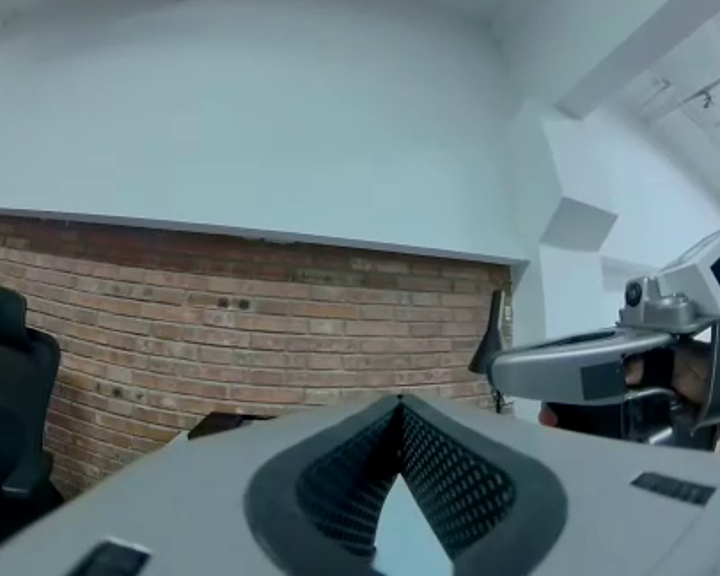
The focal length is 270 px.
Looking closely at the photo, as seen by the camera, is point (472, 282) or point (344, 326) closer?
point (344, 326)

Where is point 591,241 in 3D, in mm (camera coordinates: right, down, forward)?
(988, -182, 883)

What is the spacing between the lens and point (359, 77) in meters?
0.912

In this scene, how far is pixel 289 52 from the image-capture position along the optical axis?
0.877 metres

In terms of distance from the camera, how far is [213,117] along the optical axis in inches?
31.11

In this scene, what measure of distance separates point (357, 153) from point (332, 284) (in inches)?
18.34

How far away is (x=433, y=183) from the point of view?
0.895 metres

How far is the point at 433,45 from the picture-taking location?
102.7 centimetres

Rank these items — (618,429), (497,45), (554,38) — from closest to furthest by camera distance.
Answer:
(618,429) < (554,38) < (497,45)

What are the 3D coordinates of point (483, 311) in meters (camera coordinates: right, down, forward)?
(0.492, 0.100, 1.002)

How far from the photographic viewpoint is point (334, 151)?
2.776ft

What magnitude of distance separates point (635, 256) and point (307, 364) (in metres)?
1.754

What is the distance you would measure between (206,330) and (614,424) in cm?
98.1

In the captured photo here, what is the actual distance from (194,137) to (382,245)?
0.748 meters

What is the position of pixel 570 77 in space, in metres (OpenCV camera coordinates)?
(0.880, -0.905, 0.722)

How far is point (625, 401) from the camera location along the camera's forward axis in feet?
0.325

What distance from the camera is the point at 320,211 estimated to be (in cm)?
81.1

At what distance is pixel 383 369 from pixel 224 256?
66.9cm

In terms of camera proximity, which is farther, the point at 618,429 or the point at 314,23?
the point at 314,23

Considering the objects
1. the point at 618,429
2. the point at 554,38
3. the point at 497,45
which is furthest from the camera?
the point at 497,45

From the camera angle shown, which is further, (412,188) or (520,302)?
(520,302)

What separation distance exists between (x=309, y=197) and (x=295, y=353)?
505mm

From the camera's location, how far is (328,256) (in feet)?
3.078
